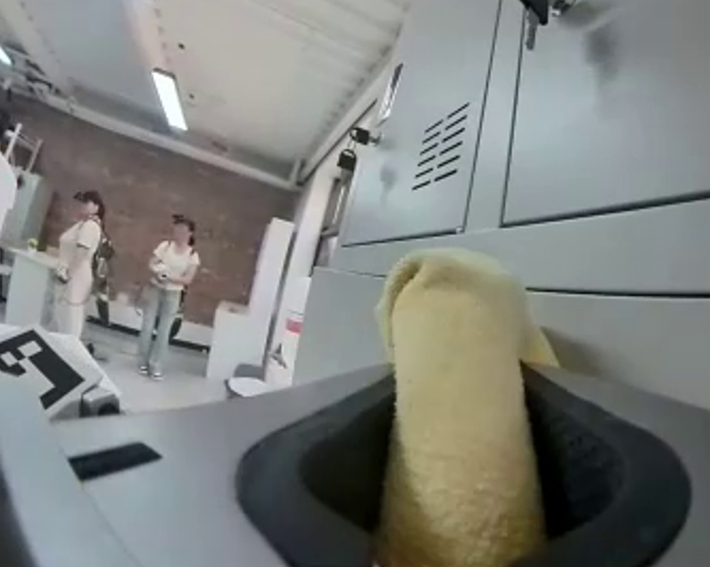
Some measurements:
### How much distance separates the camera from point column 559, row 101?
0.1 m

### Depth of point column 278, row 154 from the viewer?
5.0 m

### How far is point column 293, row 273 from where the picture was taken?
4.4 m

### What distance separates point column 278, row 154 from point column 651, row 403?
5.5 m

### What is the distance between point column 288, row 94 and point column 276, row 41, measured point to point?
0.8 m

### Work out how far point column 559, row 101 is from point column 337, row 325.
0.3 m

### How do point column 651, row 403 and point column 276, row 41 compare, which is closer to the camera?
point column 651, row 403

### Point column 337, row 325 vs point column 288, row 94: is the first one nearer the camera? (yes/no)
yes

